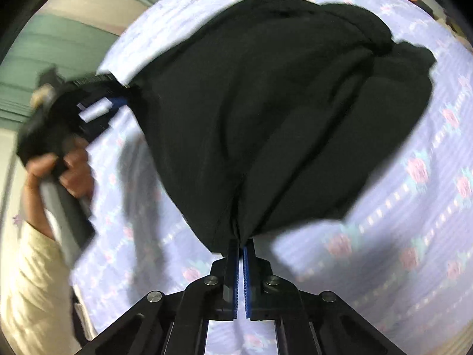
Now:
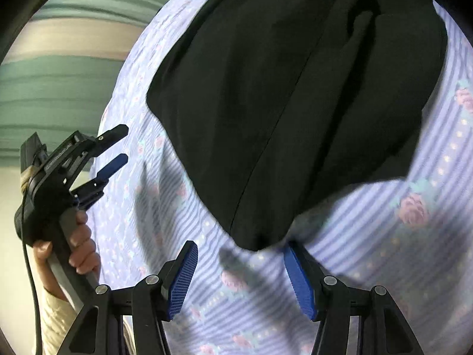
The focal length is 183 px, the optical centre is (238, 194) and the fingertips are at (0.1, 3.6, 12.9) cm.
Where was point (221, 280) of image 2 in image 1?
[183, 274]
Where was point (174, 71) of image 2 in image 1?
[165, 72]
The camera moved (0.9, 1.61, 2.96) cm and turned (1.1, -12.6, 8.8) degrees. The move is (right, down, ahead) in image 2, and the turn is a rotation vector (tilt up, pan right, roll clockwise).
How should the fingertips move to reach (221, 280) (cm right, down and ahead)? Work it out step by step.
In image 1: (183, 274)
Lens distortion: too large to triangulate
Depth ~ 13.8 cm
Right of the camera ~ -1.4 cm
Down from the camera ~ 7.0 cm
Offset = (right, down, depth) - fingertips = (-1.4, 7.0, 13.8) - (0.1, 3.6, 12.9) = (-1.5, 3.4, 0.9) cm
Is that point where the fingertips would close? no
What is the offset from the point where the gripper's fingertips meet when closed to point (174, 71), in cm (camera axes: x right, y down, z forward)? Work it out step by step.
In image 1: (165, 72)
Lens distortion: too large to triangulate
Depth ~ 17.7 cm
Right of the camera ~ -7.9 cm
Down from the camera ~ -15.0 cm
Offset = (right, down, depth) - fingertips = (-7.9, -15.0, 17.7) - (0.1, 3.6, 12.9) = (-8.0, -18.6, 4.8) cm
Is that point where the fingertips would close? no
